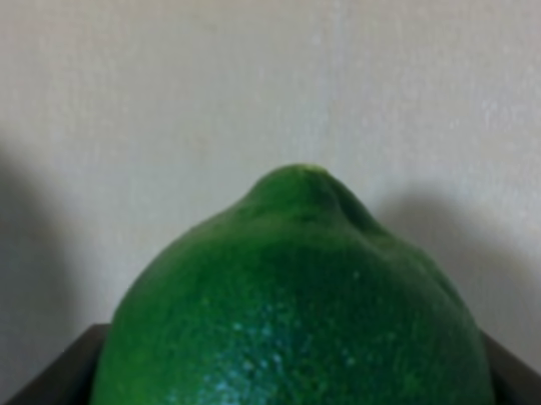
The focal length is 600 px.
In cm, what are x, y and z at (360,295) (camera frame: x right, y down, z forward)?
(1.1, 1.2, 7.5)

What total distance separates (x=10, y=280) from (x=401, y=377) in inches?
4.38

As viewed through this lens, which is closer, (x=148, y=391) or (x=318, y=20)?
(x=148, y=391)

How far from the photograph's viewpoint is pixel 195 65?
147 mm

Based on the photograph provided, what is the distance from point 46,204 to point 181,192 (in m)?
0.034

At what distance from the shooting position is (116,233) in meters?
0.148

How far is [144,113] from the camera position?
0.148m

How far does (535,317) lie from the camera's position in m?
0.139

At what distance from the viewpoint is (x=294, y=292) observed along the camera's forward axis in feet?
0.240

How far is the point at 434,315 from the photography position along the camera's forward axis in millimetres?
80

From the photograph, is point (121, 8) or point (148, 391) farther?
point (121, 8)

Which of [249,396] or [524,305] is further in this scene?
[524,305]

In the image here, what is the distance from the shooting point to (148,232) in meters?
0.147

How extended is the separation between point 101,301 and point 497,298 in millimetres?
94

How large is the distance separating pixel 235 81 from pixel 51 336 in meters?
0.078

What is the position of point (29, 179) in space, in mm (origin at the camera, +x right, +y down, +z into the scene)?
(-60, -6, 150)

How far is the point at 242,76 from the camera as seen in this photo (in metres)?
0.146

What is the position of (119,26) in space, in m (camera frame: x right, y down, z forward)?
(-0.037, -0.043, 0.149)

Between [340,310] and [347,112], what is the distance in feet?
0.260

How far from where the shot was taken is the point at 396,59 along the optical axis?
0.143 meters
